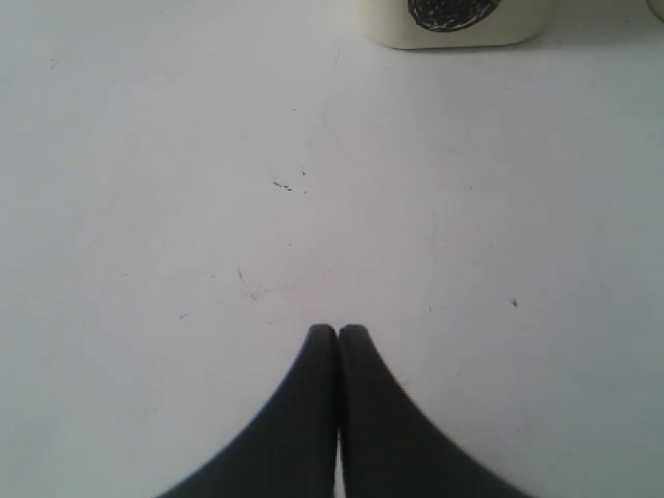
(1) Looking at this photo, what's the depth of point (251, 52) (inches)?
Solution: Roughly 16.9 in.
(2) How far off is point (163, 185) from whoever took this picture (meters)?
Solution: Depth: 0.320 m.
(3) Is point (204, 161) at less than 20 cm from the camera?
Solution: no
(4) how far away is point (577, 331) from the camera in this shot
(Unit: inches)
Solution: Estimated at 9.2 in.
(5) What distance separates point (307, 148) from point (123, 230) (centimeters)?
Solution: approx 12.4 cm
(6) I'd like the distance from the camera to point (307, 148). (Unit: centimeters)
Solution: Estimated at 33.7 cm.
